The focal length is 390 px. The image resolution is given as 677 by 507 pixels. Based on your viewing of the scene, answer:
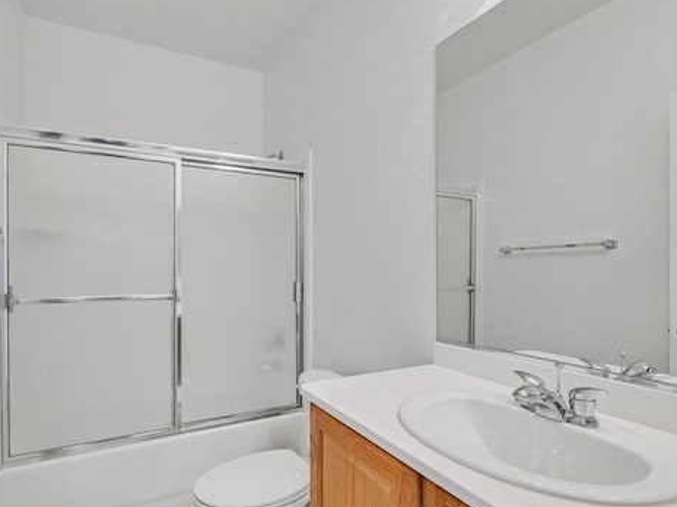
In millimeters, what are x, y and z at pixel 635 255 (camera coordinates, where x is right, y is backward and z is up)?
(646, -933, -8)

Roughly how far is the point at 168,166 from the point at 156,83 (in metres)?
0.86

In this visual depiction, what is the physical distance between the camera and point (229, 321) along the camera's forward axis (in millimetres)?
2071

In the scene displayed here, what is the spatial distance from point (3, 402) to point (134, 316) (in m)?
0.62

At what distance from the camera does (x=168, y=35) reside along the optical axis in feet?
7.53

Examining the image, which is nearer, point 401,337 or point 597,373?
point 597,373

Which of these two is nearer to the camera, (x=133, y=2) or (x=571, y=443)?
(x=571, y=443)

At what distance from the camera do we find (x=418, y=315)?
4.83ft

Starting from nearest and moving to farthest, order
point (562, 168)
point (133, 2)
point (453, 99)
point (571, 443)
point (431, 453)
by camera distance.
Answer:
point (431, 453) → point (571, 443) → point (562, 168) → point (453, 99) → point (133, 2)

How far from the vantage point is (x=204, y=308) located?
200cm

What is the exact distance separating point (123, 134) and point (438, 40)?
1.89m

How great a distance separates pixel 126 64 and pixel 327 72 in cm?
131

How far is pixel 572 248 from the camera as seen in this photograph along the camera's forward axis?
104 cm

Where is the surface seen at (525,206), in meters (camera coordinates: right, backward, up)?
(0.51, -1.15, 0.13)

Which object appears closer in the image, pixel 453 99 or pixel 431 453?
pixel 431 453

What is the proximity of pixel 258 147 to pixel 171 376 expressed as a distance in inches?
65.9

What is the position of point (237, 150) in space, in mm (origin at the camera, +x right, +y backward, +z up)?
(-736, -2713, 728)

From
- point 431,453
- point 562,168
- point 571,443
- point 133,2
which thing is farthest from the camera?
point 133,2

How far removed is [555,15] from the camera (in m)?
1.11

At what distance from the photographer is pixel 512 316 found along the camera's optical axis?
118 cm

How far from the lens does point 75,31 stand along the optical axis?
2.14 metres

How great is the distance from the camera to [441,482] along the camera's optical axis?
0.65 meters

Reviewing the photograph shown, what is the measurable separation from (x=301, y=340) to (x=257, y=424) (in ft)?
1.72
